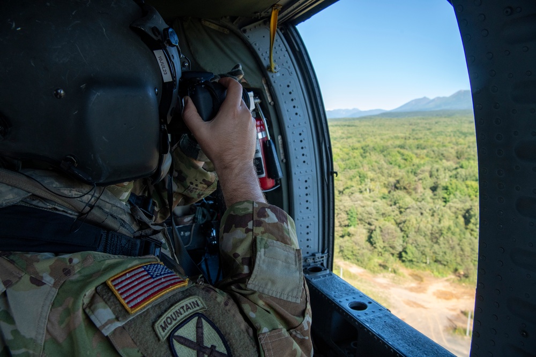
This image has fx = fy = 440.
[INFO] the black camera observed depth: 83.5 cm
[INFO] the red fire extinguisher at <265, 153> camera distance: 150.7 cm
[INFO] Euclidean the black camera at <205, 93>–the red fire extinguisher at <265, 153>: 68.6 cm
